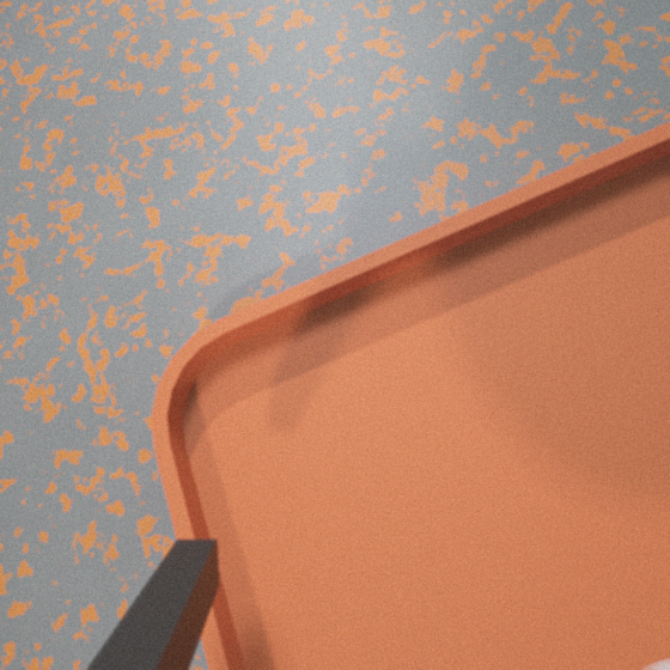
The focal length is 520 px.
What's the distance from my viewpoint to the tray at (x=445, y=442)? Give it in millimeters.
103 mm.
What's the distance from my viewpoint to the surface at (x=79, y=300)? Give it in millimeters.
133 mm.
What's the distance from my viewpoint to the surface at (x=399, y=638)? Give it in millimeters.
94 mm.
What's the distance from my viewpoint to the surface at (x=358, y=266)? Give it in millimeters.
110 mm.
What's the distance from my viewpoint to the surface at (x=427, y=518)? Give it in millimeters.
99 mm.
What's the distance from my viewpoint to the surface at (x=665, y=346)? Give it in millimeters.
101 mm.
